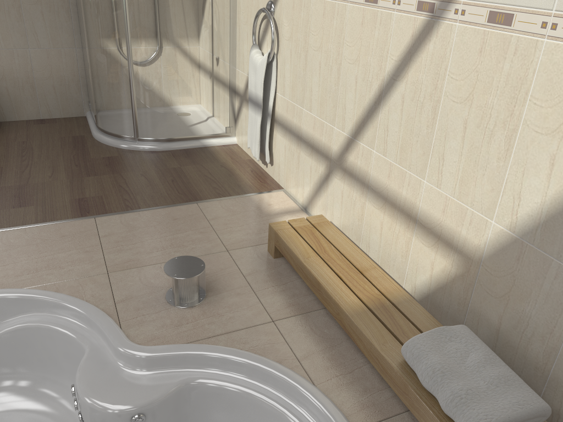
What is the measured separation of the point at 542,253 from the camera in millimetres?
1272

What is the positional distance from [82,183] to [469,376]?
218 cm

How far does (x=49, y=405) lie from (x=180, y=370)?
0.63m

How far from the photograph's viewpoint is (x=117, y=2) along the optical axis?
110 inches

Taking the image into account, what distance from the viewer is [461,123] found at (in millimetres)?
1464

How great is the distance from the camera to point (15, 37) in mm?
3324

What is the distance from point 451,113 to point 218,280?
1056 mm

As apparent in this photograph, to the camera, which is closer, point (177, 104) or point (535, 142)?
point (535, 142)

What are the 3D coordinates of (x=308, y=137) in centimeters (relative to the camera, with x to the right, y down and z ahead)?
(13, -36, 238)

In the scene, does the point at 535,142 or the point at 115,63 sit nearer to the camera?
the point at 535,142

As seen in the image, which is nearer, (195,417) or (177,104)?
(195,417)

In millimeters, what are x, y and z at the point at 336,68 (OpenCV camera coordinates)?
(233, -601, 2055)

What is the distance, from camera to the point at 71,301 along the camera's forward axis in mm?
1736

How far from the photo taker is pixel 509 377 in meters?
1.24

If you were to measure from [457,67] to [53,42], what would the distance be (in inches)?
118

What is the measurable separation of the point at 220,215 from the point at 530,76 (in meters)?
1.55

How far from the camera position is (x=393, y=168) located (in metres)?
1.80

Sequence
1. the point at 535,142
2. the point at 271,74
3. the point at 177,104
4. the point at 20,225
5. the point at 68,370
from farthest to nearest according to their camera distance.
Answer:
1. the point at 177,104
2. the point at 271,74
3. the point at 20,225
4. the point at 68,370
5. the point at 535,142

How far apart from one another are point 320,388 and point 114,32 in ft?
7.87

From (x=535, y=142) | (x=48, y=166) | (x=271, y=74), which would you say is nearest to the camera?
(x=535, y=142)

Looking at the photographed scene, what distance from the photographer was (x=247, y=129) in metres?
3.14

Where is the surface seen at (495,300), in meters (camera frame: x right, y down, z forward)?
(0.63, 0.26, 1.44)

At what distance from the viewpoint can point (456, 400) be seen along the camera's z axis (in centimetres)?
119
